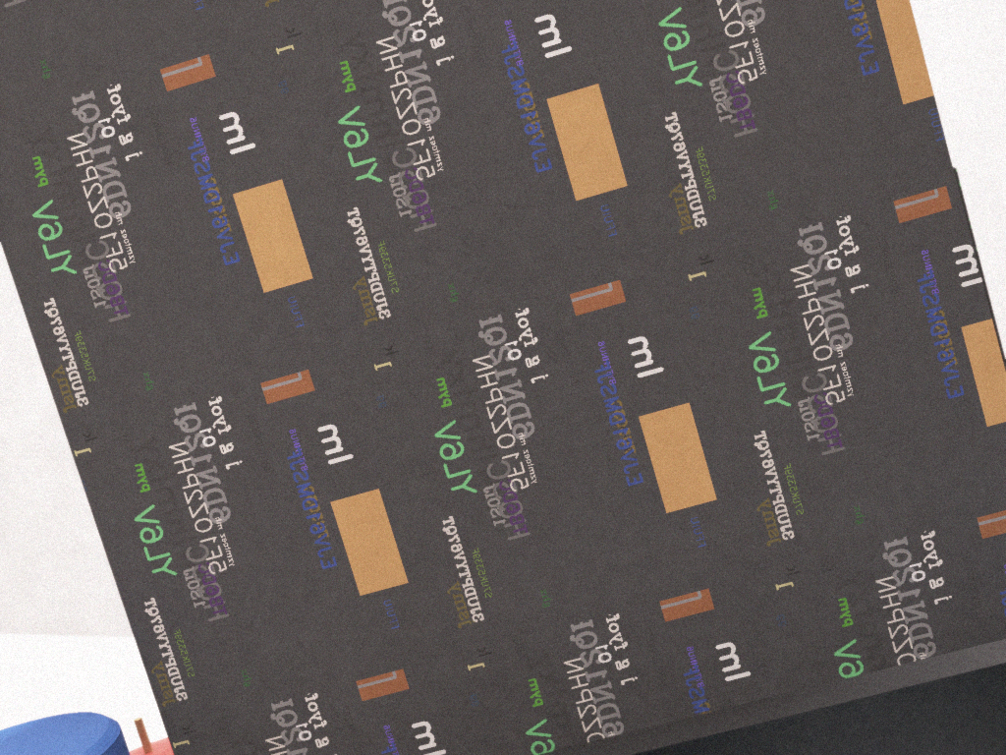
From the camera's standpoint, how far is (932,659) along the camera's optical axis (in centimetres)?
24.8

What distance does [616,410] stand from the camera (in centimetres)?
35.0

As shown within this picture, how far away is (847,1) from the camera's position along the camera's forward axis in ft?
1.093

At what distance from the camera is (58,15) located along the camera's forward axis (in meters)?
0.346

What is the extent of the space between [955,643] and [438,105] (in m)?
0.156

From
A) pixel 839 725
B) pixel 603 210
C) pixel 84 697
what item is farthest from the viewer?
pixel 84 697

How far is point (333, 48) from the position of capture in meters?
0.342

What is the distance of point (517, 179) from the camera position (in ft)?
1.128

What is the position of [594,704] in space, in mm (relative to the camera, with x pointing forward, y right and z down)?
(361, 20, 71)

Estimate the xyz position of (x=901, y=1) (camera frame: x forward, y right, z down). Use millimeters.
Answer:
(332, 79, -75)

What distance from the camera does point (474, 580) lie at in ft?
1.176

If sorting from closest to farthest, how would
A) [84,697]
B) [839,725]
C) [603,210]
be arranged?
[839,725], [603,210], [84,697]

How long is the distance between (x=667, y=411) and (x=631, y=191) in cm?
4.6

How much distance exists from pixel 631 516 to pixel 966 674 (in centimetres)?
12.1

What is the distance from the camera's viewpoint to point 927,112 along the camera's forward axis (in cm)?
33.5

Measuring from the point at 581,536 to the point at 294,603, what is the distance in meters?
0.064

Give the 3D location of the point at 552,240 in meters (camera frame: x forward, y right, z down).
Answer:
(0.345, 0.010, -0.028)

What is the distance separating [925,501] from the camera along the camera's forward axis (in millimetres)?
348

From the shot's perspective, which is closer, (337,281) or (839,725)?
(839,725)

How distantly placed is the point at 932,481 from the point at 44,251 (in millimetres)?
193

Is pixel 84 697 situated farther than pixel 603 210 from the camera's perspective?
Yes

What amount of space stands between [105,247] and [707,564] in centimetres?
14.4
